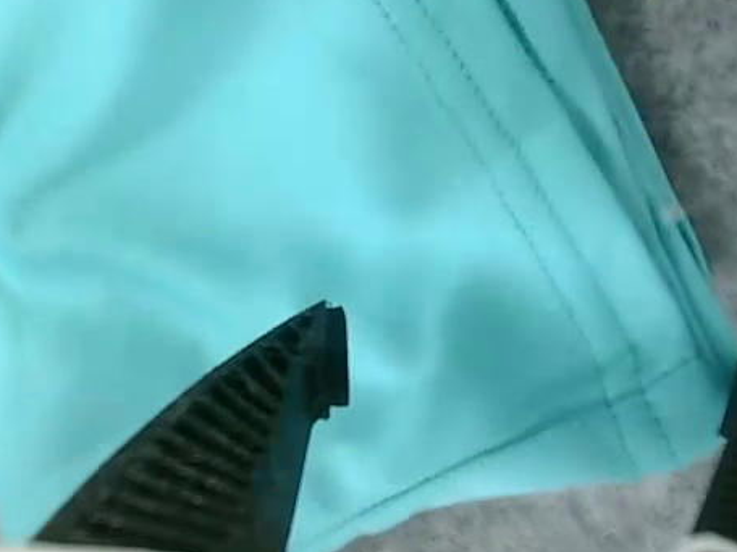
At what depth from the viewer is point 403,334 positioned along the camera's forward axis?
5.81 inches

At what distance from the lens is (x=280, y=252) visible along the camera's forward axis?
0.152 metres

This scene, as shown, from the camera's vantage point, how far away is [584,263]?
0.131 meters

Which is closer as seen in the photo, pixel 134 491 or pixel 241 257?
pixel 134 491

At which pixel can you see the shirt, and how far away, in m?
(296, 157), 0.143 m

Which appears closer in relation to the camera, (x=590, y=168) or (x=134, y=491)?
(x=134, y=491)

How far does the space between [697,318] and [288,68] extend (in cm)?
8.8

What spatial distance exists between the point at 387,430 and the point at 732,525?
0.270 ft

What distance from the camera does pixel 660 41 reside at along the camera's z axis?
13.0 cm

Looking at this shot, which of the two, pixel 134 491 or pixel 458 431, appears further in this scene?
pixel 458 431

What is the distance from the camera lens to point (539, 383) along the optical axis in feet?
0.463

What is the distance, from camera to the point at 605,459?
0.461 feet

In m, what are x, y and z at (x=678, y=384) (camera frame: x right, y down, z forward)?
(0.056, 0.020, 0.133)

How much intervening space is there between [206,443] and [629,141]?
0.282 feet

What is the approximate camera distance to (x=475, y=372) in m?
0.145

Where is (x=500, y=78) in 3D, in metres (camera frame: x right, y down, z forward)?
(0.023, -0.034, 0.125)

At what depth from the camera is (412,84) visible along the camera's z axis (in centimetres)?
13.0
